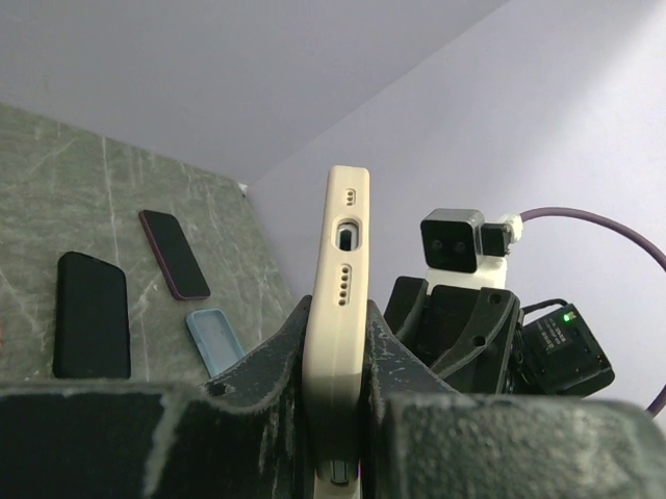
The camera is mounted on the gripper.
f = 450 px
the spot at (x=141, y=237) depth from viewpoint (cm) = 63.6
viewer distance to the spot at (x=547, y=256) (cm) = 78.1
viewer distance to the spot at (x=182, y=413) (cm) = 4.0
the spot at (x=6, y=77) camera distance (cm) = 54.1
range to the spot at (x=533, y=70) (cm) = 81.2
